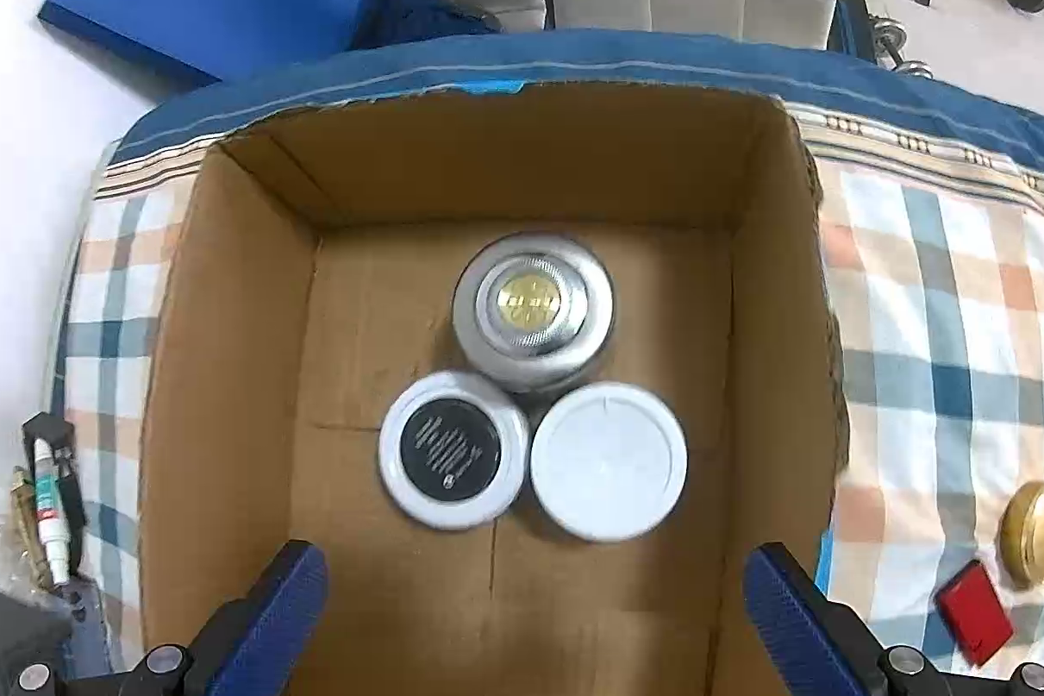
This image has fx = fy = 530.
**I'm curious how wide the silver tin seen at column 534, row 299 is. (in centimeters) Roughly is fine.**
7 cm

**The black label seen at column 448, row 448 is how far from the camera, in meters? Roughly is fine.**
0.24 m

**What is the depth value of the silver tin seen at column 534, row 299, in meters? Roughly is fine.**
0.21 m

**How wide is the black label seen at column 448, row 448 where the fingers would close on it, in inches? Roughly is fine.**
2 in

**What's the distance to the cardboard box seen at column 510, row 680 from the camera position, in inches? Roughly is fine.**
10 in

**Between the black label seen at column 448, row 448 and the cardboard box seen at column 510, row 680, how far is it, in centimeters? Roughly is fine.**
13 cm

